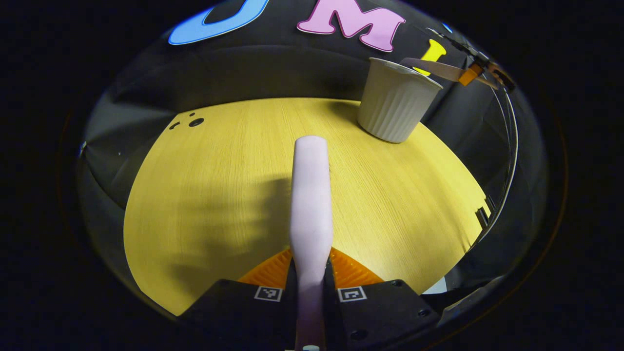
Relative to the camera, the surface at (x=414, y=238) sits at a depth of 0.228 m.
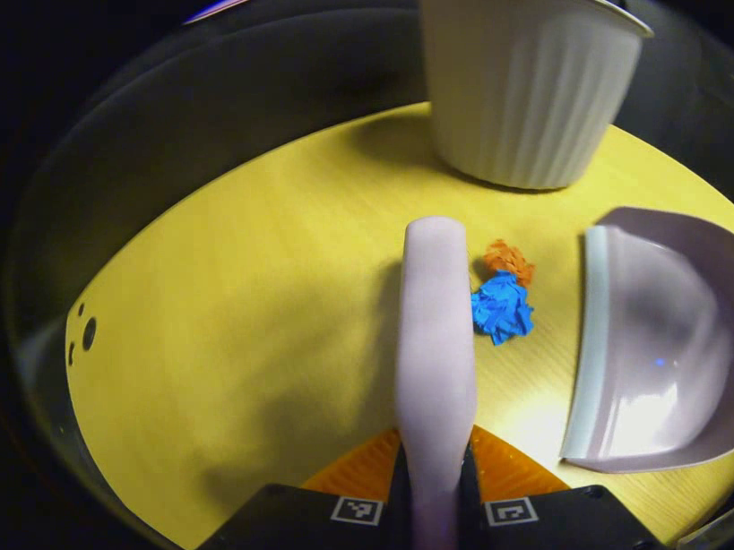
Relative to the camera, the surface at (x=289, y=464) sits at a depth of 0.157 m.
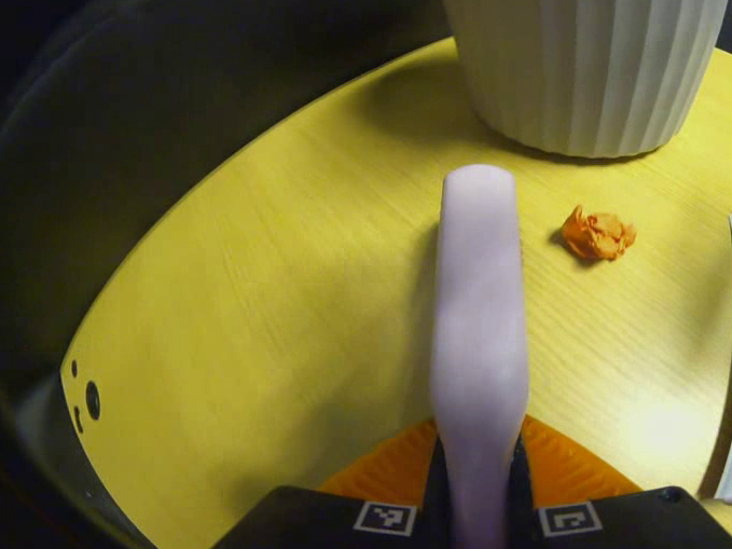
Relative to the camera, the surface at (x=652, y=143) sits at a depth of 0.171 m.
